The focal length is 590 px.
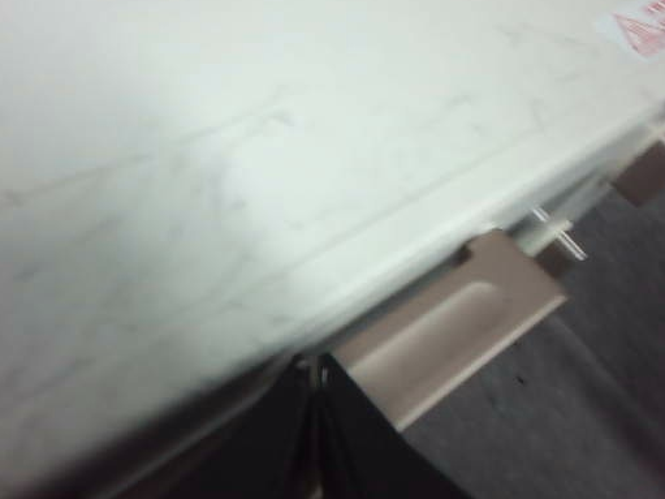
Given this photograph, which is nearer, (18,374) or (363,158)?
(18,374)

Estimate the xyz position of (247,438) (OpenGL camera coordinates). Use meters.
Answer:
(-0.012, -0.027, -0.086)

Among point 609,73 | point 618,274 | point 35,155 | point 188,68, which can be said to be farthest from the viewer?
point 618,274

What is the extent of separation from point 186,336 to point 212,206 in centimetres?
3.1

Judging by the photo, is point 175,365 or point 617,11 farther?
point 617,11

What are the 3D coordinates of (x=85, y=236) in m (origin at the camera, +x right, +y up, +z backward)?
(-0.051, 0.003, -0.121)

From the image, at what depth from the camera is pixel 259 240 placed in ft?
0.43

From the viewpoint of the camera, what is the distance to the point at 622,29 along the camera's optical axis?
196 mm

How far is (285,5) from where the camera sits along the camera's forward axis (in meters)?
0.17

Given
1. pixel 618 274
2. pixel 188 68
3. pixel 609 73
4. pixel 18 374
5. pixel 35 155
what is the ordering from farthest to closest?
pixel 618 274 → pixel 609 73 → pixel 188 68 → pixel 35 155 → pixel 18 374

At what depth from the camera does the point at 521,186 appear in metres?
0.15

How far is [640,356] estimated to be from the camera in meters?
0.39

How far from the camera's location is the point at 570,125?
168mm

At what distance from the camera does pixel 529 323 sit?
150 millimetres

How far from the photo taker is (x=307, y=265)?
0.13 meters

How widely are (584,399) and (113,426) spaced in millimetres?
328

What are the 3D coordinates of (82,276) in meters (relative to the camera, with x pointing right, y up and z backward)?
(-0.050, -0.005, -0.117)

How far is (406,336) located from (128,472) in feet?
0.22

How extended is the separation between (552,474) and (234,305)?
0.928ft

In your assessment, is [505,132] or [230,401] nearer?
[230,401]

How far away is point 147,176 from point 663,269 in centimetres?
41.3

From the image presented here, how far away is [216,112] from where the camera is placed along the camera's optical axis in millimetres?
144
